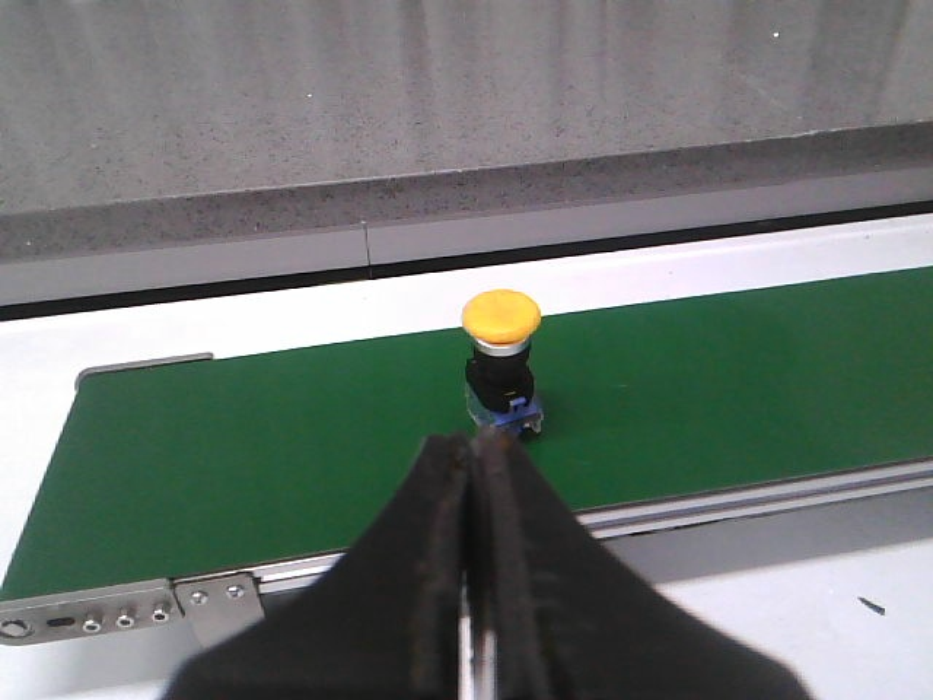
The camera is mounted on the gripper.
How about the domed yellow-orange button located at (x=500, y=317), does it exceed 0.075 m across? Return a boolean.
False

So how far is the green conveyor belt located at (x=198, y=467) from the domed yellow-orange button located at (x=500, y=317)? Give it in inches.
Approximately 6.9 in.

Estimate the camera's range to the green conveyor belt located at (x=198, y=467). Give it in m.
Maybe 0.367 m.

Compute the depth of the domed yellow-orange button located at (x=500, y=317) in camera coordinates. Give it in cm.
Maybe 32.2 cm.

